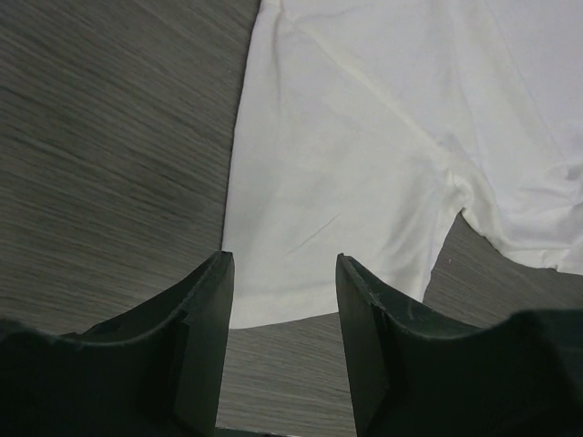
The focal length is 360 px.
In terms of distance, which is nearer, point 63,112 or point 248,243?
point 63,112

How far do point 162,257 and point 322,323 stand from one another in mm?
122

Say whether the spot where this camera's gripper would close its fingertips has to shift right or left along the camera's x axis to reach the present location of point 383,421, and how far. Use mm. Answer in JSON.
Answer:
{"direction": "right", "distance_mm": 24}

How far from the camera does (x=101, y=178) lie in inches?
6.92

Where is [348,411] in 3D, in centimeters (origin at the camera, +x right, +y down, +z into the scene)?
(4.4, 14.9, 27.7)

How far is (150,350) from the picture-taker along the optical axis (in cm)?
6.1

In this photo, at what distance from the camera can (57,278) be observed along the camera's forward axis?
172mm

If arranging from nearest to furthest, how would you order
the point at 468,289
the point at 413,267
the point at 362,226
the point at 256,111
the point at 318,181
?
the point at 256,111 → the point at 318,181 → the point at 362,226 → the point at 413,267 → the point at 468,289

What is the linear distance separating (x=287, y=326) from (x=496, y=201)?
0.746 ft

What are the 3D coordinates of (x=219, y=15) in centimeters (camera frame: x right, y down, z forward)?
(-4.0, -11.1, 19.2)

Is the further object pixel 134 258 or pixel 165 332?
pixel 134 258

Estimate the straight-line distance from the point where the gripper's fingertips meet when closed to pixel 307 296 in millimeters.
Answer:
101

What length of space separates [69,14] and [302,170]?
142mm

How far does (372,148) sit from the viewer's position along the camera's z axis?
25.3 cm

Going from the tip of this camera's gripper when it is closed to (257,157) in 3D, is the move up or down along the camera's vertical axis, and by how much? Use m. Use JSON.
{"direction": "up", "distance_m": 0.056}

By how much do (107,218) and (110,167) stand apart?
0.03 meters

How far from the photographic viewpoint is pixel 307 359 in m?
0.25

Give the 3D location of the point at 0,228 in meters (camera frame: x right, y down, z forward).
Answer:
(-0.131, 0.003, 0.159)

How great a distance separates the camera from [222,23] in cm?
19.4

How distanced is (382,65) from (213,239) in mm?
166

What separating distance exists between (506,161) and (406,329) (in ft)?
1.06

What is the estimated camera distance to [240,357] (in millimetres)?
226

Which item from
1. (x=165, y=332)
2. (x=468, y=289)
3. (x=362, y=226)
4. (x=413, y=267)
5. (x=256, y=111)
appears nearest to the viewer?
(x=165, y=332)

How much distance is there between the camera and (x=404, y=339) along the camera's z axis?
0.208 feet

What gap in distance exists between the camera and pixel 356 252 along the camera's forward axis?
10.20 inches

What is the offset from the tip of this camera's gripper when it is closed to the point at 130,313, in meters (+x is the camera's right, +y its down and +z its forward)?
(-0.036, 0.005, -0.062)

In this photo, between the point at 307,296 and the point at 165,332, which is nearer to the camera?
the point at 165,332
